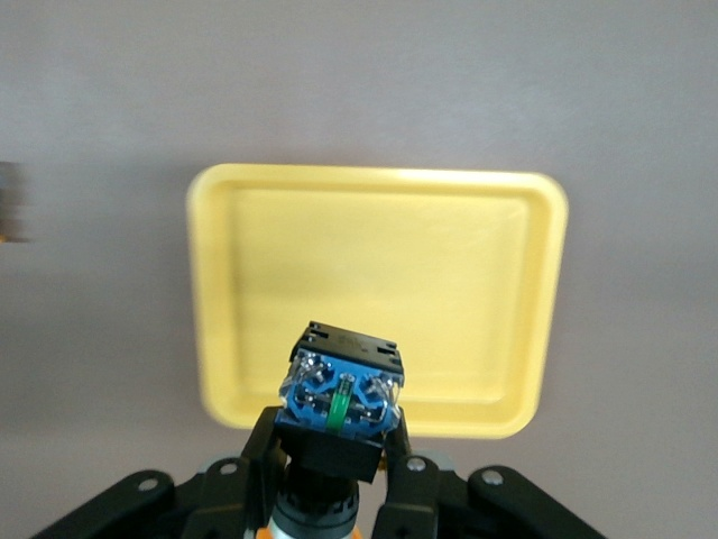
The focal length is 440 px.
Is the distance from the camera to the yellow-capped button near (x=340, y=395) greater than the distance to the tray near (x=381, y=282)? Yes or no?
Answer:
no
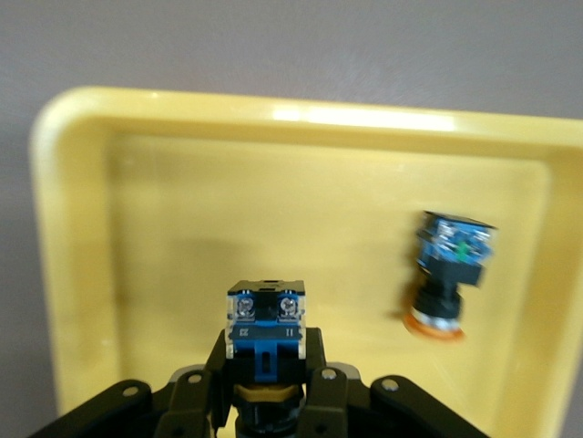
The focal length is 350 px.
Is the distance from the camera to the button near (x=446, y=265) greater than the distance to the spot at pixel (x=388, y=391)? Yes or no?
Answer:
yes
